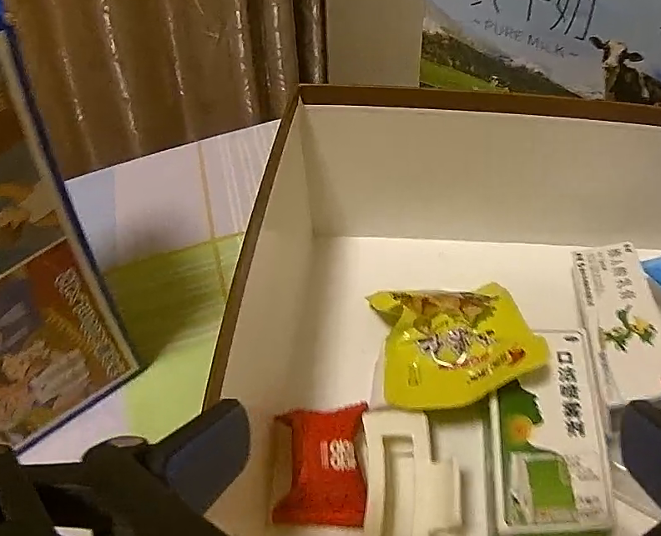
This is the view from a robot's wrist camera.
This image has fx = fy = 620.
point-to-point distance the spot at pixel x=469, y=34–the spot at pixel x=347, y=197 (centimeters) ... 16.8
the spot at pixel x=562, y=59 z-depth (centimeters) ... 40.1
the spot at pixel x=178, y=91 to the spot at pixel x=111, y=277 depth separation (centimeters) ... 105.1
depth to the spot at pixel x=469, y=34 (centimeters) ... 43.6
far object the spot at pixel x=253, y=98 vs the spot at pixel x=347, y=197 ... spot at pixel x=253, y=98
